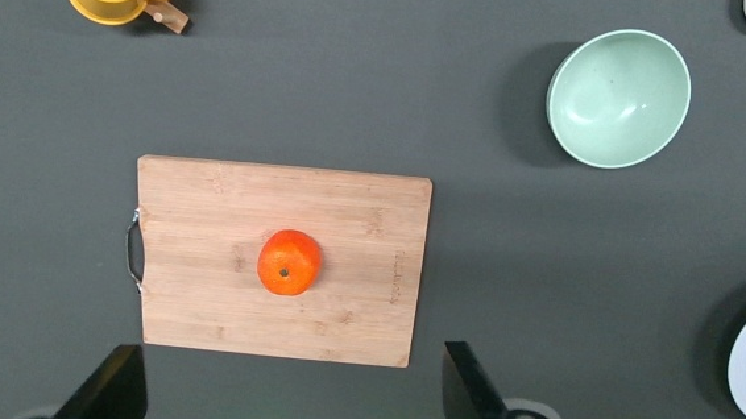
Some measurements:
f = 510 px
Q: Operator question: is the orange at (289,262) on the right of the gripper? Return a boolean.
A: false
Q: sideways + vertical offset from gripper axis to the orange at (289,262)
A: left by 3 centimeters / down by 5 centimeters
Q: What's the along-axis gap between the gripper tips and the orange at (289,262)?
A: 37 centimeters
